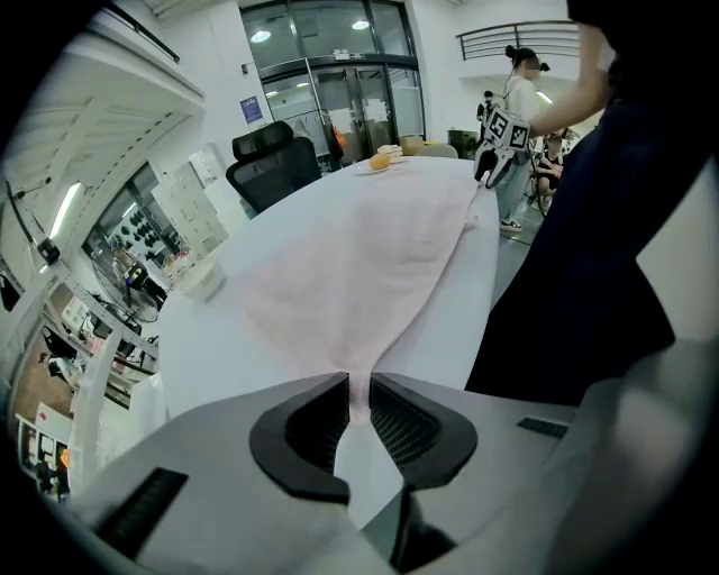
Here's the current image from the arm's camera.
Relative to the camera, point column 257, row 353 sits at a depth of 17.6 cm.
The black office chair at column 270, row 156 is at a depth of 75.0 cm.
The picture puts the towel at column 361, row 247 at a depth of 25.7 cm.
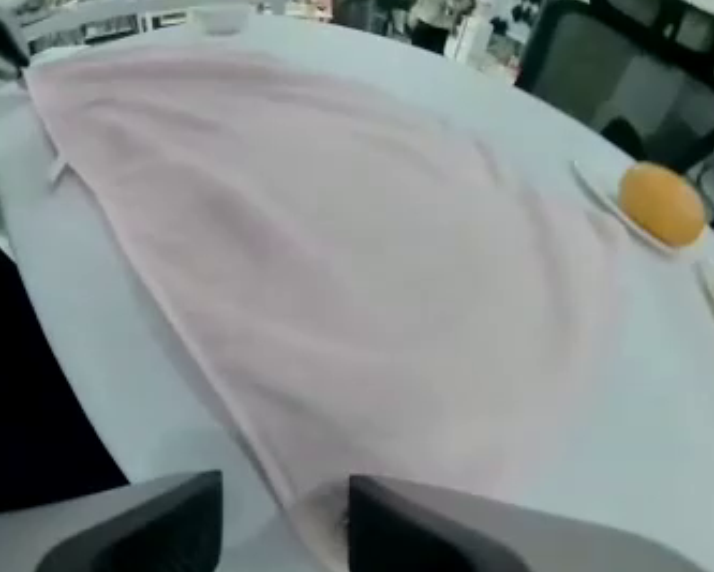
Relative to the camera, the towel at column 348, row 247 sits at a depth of 17.8 cm.
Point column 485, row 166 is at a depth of 27.9 cm.
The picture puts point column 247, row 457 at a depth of 10.5 cm.
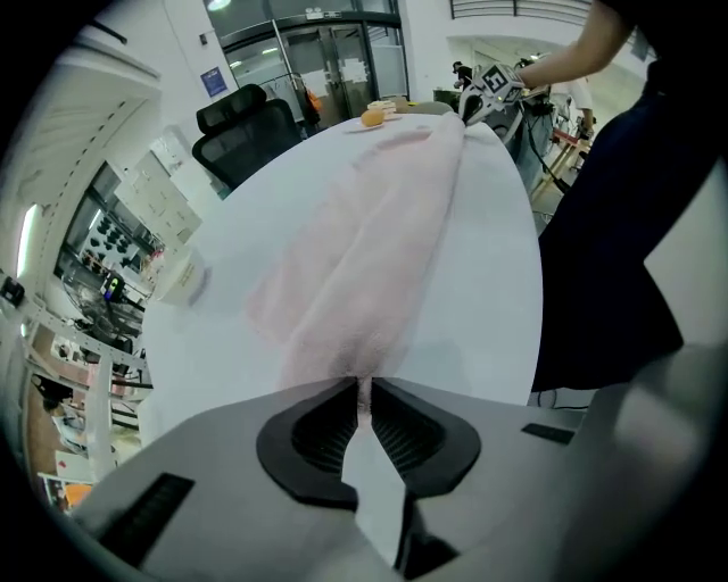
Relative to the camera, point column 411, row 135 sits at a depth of 33.1 cm.
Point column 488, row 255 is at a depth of 15.1 cm.
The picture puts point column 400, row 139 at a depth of 32.9 cm.
